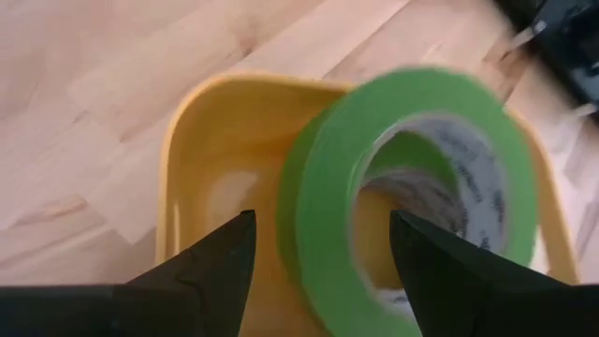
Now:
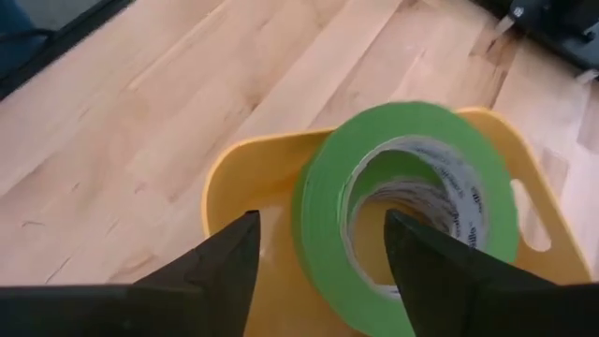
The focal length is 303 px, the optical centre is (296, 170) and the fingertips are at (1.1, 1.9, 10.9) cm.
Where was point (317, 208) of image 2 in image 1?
[319, 179]
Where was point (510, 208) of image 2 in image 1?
[533, 220]
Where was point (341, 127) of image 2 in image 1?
[361, 86]
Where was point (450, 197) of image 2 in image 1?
[462, 201]
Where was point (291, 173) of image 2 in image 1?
[283, 135]
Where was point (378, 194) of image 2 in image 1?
[373, 183]
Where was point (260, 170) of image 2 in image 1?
[245, 123]
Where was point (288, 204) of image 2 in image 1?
[277, 173]
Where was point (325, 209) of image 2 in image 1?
[329, 182]
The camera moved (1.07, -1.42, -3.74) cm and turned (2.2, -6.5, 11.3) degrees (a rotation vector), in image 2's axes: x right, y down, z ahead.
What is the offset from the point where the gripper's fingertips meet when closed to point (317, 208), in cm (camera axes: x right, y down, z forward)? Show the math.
In image 1: (319, 179)
Lens distortion: small
Without the rotation = (319, 179) rotated by (-2.2, 6.5, -11.3) degrees = (356, 183)
Disparity in x = 356 − 317 = 39 px
Pixels from centre = 356 − 296 = 60 px
Depth = (focal length × move right − pixels from centre × move ahead) / disparity = (303 × 1.07 − 60 × (-3.74)) / 39 = (324.21 − (-224.4)) / 39 = 548.61 / 39 = 14.1 cm
Right of the camera = (x − centre x) × depth / focal length = (317 − 296) × 14.1 / 303 = 1.0 cm
Down from the camera = (y − centre y) × depth / focal length = (208 − 170) × 14.1 / 303 = 1.8 cm
From the fingertips = (right, down, depth) − fingertips = (1.0, 1.8, 14.1) − (1.1, 1.9, 10.9) = (-0.1, -0.1, 3.2) cm
If I closed now, would that point be between the fingertips? no
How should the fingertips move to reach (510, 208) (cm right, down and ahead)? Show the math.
In image 1: (533, 220)
Lens distortion: small
Without the rotation = (533, 220) rotated by (-2.2, 6.5, -11.3) degrees = (603, 181)
Disparity in x = 603 − 510 = 93 px
Pixels from centre = 603 − 296 = 307 px
Depth = (focal length × move right − pixels from centre × move ahead) / disparity = (303 × 1.07 − 307 × (-3.74)) / 93 = (324.21 − (-1148.18)) / 93 = 1472.39 / 93 = 15.8 cm
Right of the camera = (x − centre x) × depth / focal length = (510 − 296) × 15.8 / 303 = 11.2 cm
Down from the camera = (y − centre y) × depth / focal length = (208 − 170) × 15.8 / 303 = 2.0 cm
From the fingertips = (right, down, depth) − fingertips = (11.2, 2.0, 15.8) − (1.1, 1.9, 10.9) = (10.1, 0.1, 4.9) cm
If I closed now, would that point be between the fingertips? no
